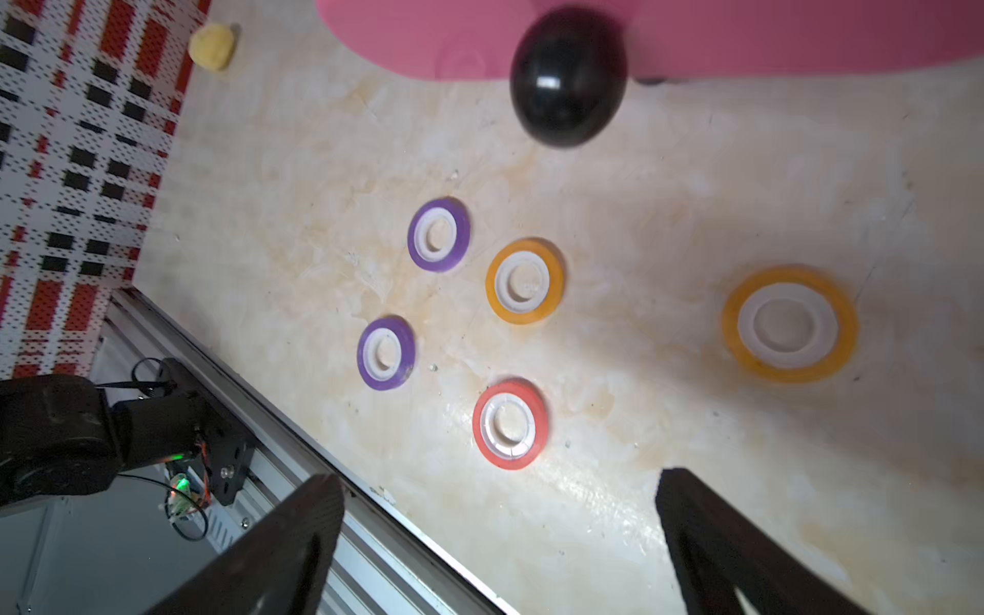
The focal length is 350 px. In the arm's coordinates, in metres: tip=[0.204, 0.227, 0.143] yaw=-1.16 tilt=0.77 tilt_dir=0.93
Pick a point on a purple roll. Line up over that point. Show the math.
Purple roll: at (446, 208)
Spot straight below the gripper: (591, 427)
Offset right in the image ≈ -0.107 m
Offset up in the image ≈ 0.155 m
Image right, in the arm's axes = (cos(yaw), sin(yaw)) = (cos(-1.16), sin(-1.16)) = (0.399, -0.917)
Image up, in the arm's axes = (-sin(yaw), cos(yaw)) = (0.917, 0.399)
Move = offset right × image right + offset up × image up = -0.107 × (0.399, -0.917) + 0.155 × (0.917, 0.399) = (0.099, 0.160) m
Goal = tip + move = (0.204, 0.227) + (0.099, 0.160) = (0.303, 0.387) m
Distance to move = √(0.099² + 0.160²) = 0.188 m
Lined up to begin with (within 0.02 m)? 0.188 ≥ 0.02, so no
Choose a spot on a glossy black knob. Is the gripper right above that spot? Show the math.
Glossy black knob: at (569, 73)
Spot straight below the gripper: (591, 427)
Offset right in the image ≈ 0.027 m (as if seen from straight overhead; perspective puts the point's pixel left of the landing spot)
Offset up in the image ≈ 0.104 m
Image right, in the arm's axes = (cos(yaw), sin(yaw)) = (cos(-1.16), sin(-1.16)) = (0.399, -0.917)
Image up, in the arm's axes = (-sin(yaw), cos(yaw)) = (0.917, 0.399)
Move = offset right × image right + offset up × image up = 0.027 × (0.399, -0.917) + 0.104 × (0.917, 0.399) = (0.106, 0.017) m
Goal = tip + move = (0.204, 0.227) + (0.106, 0.017) = (0.310, 0.244) m
Distance to move = √(0.106² + 0.017²) = 0.107 m
Lined up (within 0.02 m)? 0.107 ≥ 0.02, so no
